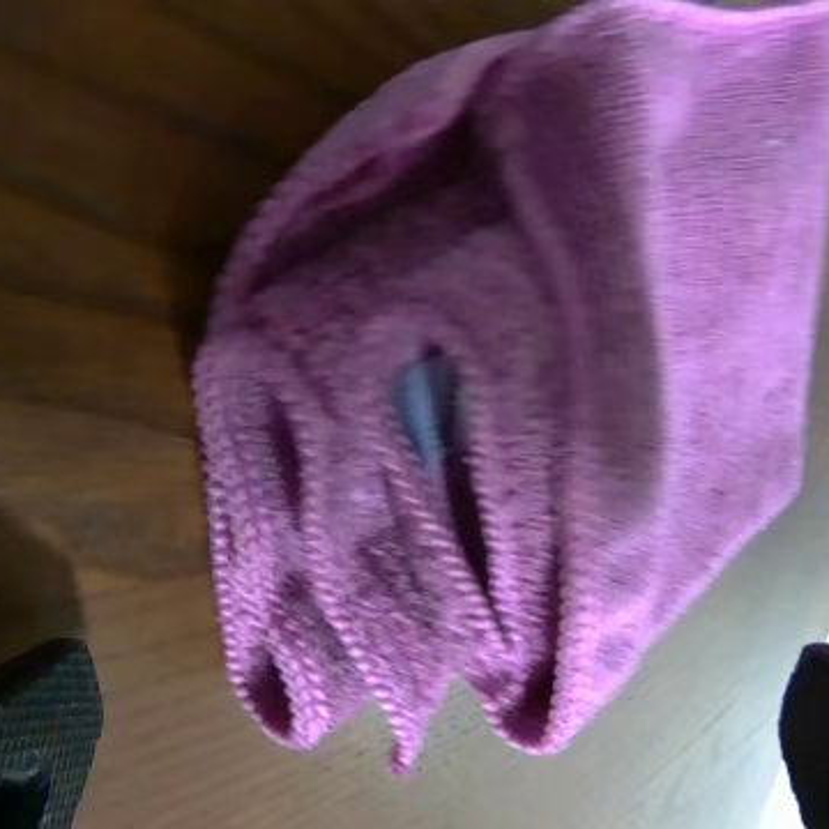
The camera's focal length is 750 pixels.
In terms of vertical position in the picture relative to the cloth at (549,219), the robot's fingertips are further down.
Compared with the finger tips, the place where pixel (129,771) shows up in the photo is lower.
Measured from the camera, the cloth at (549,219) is 10 cm away.
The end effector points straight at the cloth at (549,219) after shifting 2 cm to the right and 5 cm up.
